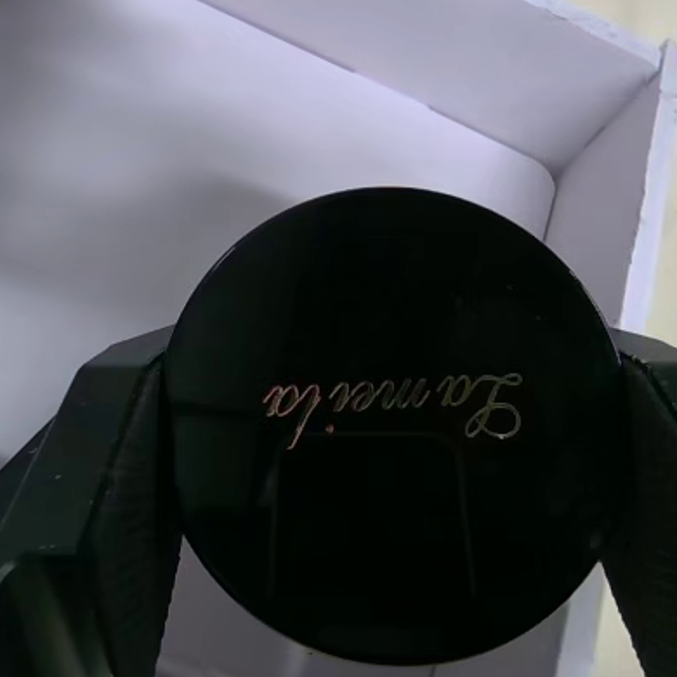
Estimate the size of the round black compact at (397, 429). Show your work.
True size: about 5.1 cm
Edge pixels: (371, 190), (424, 663)
Apparent size = sqrt((424 - 371)^2 + (663 - 190)^2) = 476 px
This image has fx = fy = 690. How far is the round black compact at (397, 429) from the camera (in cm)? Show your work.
Depth = focal length * true size / apparent size = 690 * 5.1 / 476 = 7.4 cm
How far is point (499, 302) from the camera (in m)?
0.08
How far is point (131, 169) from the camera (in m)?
0.15
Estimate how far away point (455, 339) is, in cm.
7.5
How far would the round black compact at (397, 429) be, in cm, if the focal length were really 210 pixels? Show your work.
Depth = focal length * true size / apparent size = 210 * 5.1 / 476 = 2.2 cm
